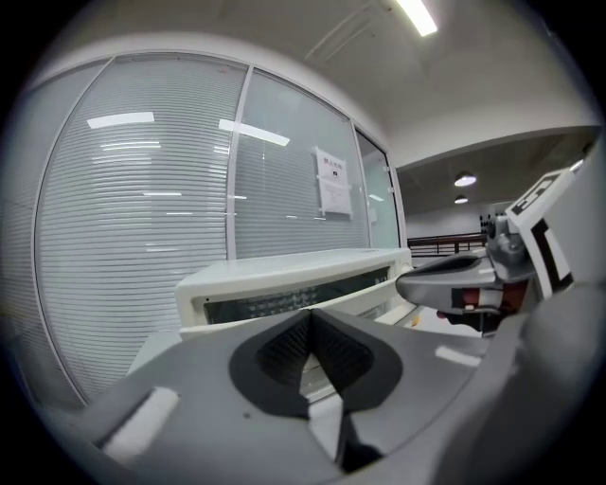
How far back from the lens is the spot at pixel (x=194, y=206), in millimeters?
482mm.
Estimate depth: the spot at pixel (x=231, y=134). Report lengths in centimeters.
56.7cm.
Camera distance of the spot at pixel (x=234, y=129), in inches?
22.4in.
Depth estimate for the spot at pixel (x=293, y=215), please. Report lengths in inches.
29.8in.
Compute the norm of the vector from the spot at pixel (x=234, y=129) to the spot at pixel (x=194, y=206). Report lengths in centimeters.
44.4cm.
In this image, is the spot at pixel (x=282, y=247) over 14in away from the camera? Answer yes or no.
Yes.
